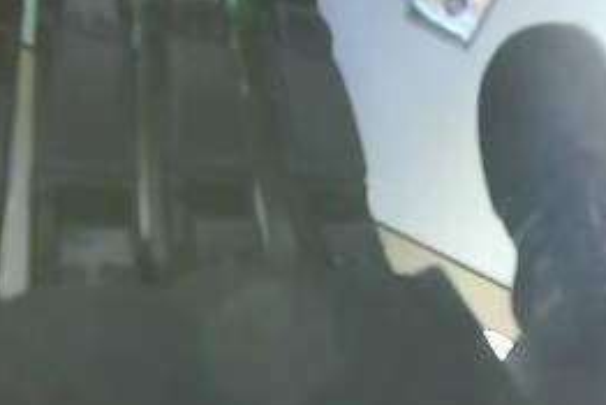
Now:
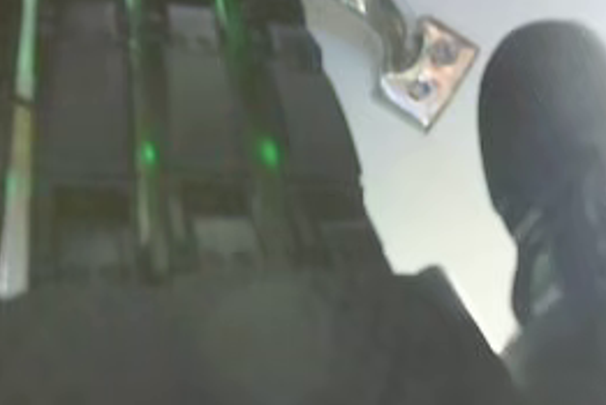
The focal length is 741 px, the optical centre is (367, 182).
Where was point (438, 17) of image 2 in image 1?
out of view
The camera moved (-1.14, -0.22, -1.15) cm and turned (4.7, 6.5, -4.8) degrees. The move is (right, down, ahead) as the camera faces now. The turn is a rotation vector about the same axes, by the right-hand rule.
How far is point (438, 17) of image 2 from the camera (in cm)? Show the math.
In image 1: out of view, so can't triangulate
Depth by eye ≈ 22.9 cm
